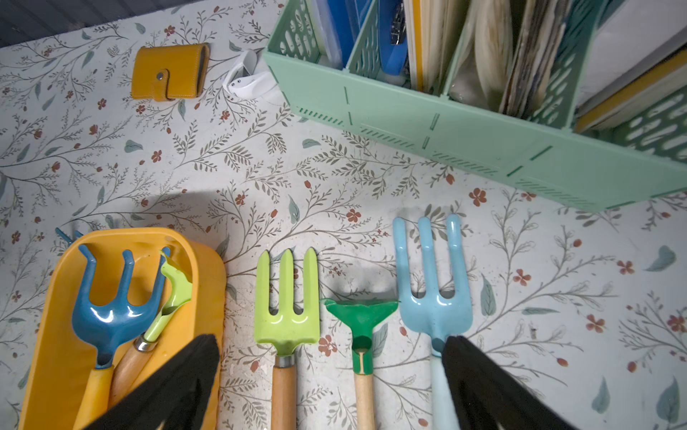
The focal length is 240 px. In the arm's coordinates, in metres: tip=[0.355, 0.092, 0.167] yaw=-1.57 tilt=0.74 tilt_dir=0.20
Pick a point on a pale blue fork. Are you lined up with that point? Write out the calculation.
Pale blue fork: pixel (433, 309)
Going straight down, the gripper lands at: (360, 307)
Offset right in the picture ≈ 0.069 m
Offset up in the picture ≈ 0.000 m
Picture right, in the arm's axes = (cos(yaw), sin(yaw)) = (cos(-1.57), sin(-1.57)) = (0.001, -1.000)
Picture up, in the arm's axes = (-sin(yaw), cos(yaw)) = (1.000, 0.001)
Move = offset right × picture right + offset up × picture up = 0.069 × (0.001, -1.000) + 0.000 × (1.000, 0.001) = (0.000, -0.069) m
New position = tip + move = (0.355, 0.092) + (0.000, -0.069) = (0.355, 0.023) m
Distance to move = √(0.000² + (-0.069)²) = 0.069 m
Lined up (within 0.02 m)? 0.069 ≥ 0.02, so no
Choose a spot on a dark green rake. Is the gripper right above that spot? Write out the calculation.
Dark green rake: pixel (360, 316)
Going straight down, the gripper lands at: (360, 307)
Offset right in the picture ≈ -0.001 m
Offset up in the picture ≈ -0.008 m
Picture right, in the arm's axes = (cos(yaw), sin(yaw)) = (cos(-1.57), sin(-1.57)) = (0.001, -1.000)
Picture up, in the arm's axes = (-sin(yaw), cos(yaw)) = (1.000, 0.001)
Move = offset right × picture right + offset up × picture up = -0.001 × (0.001, -1.000) + (-0.008) × (1.000, 0.001) = (-0.008, 0.001) m
New position = tip + move = (0.355, 0.092) + (-0.008, 0.001) = (0.347, 0.093) m
Distance to move = √((-0.008)² + 0.001²) = 0.008 m
Lined up (within 0.02 m)? 0.008 < 0.02, so yes
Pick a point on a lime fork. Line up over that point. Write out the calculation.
Lime fork: pixel (285, 316)
Going straight down, the gripper lands at: (360, 307)
Offset right in the picture ≈ -0.080 m
Offset up in the picture ≈ -0.011 m
Picture right, in the arm's axes = (cos(yaw), sin(yaw)) = (cos(-1.57), sin(-1.57)) = (0.001, -1.000)
Picture up, in the arm's axes = (-sin(yaw), cos(yaw)) = (1.000, 0.001)
Move = offset right × picture right + offset up × picture up = -0.080 × (0.001, -1.000) + (-0.011) × (1.000, 0.001) = (-0.011, 0.080) m
New position = tip + move = (0.355, 0.092) + (-0.011, 0.080) = (0.344, 0.172) m
Distance to move = √((-0.011)² + 0.080²) = 0.081 m
Lined up already (within 0.02 m)? 0.081 ≥ 0.02, so no
